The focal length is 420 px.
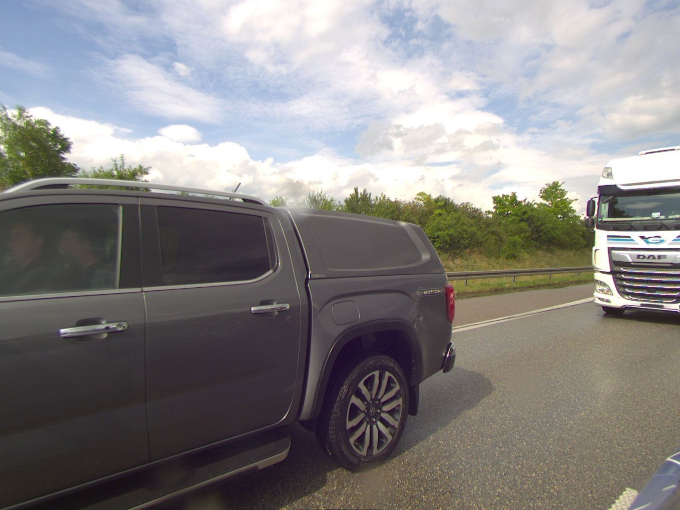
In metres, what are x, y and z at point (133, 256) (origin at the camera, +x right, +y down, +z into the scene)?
(-1.04, 0.01, 2.13)

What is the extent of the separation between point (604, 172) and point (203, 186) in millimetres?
10708

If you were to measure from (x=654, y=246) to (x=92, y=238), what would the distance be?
11.0 m

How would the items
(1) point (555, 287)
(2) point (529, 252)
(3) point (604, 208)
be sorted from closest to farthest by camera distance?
1. (3) point (604, 208)
2. (1) point (555, 287)
3. (2) point (529, 252)

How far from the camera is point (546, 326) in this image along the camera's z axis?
8.61 meters

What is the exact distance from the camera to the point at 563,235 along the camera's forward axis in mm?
40859

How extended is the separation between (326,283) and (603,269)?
9765mm

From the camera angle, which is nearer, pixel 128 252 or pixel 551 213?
pixel 128 252

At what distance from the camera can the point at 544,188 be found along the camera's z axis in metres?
47.0

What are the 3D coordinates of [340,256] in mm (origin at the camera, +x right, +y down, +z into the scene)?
(4, 8, 3007)

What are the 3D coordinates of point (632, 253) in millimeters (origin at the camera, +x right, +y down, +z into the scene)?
(6664, -44, 9606)

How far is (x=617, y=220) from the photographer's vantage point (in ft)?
32.5

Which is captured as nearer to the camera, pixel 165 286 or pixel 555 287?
pixel 165 286

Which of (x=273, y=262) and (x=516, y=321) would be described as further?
(x=516, y=321)

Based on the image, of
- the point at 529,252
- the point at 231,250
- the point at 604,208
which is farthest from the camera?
the point at 529,252

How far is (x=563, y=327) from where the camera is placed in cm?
860

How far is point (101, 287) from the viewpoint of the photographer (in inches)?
84.7

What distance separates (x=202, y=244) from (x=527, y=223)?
1511 inches

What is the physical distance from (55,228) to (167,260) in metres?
0.53

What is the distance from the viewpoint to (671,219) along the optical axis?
29.9ft

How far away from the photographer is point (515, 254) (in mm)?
32950

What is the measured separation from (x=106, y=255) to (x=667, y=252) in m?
10.7

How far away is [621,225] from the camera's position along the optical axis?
9689 millimetres
